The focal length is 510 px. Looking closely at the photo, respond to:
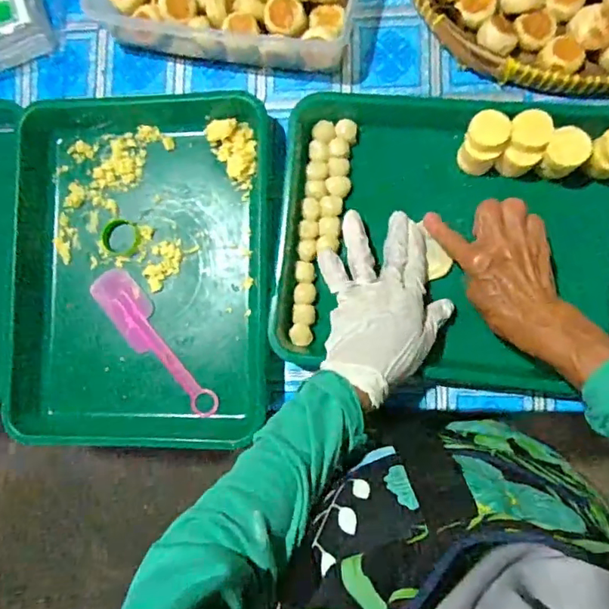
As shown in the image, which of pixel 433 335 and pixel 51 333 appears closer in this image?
pixel 433 335

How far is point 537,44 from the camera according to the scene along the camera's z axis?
1.691ft

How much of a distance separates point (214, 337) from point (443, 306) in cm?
23.7

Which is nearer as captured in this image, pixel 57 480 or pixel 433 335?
pixel 433 335

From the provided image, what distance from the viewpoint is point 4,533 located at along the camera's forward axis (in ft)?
4.124

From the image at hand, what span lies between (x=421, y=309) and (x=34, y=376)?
407 mm

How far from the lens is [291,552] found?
35.2cm

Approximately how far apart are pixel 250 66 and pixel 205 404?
369mm

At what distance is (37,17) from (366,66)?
380mm

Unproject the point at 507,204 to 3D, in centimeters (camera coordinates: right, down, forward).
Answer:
(19.1, -9.5, 48.7)

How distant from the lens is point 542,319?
435 millimetres

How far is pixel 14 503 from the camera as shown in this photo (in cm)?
129.4

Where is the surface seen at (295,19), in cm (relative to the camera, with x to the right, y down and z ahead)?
(-1.0, -29.4, 52.2)

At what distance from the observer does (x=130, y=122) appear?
56.1cm

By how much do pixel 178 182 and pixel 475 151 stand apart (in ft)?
1.017

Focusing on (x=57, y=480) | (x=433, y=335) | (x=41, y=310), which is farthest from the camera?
(x=57, y=480)

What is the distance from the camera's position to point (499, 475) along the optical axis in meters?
0.367

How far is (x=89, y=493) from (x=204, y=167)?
115.5cm

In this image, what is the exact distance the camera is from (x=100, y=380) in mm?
552

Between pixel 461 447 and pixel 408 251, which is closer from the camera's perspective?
pixel 461 447

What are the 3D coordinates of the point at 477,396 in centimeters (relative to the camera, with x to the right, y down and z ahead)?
(17.4, 9.2, 52.4)

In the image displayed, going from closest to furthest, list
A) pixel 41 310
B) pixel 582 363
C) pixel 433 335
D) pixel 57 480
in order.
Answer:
pixel 582 363 < pixel 433 335 < pixel 41 310 < pixel 57 480

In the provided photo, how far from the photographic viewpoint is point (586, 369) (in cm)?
40.9
